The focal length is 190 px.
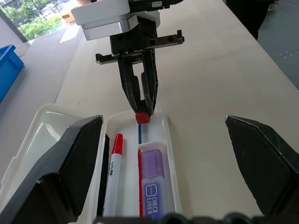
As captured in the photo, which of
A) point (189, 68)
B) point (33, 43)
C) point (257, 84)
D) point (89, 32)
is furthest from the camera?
point (33, 43)

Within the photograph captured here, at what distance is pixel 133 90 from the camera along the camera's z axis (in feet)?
0.724

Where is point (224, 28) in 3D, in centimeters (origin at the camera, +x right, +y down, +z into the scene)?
(14.8, -16.4, 35.6)

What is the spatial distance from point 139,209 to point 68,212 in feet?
0.454

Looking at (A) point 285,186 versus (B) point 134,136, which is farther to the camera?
(B) point 134,136

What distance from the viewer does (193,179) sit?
0.642ft

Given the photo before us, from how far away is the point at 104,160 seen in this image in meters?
0.236

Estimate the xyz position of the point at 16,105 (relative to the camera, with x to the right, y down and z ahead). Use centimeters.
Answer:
(-31.6, -1.7, 44.0)

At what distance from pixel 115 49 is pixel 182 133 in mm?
128

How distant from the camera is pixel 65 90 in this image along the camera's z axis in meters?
0.405

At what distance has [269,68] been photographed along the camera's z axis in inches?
10.08

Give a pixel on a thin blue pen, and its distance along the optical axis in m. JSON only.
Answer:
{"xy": [140, 135], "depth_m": 0.253}

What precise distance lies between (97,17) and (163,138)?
157 millimetres

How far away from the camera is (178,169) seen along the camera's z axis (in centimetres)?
21.0

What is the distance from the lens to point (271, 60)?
0.867 ft

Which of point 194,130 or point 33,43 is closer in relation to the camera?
point 194,130

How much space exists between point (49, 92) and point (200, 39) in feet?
1.148

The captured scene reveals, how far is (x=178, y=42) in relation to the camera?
0.192 meters
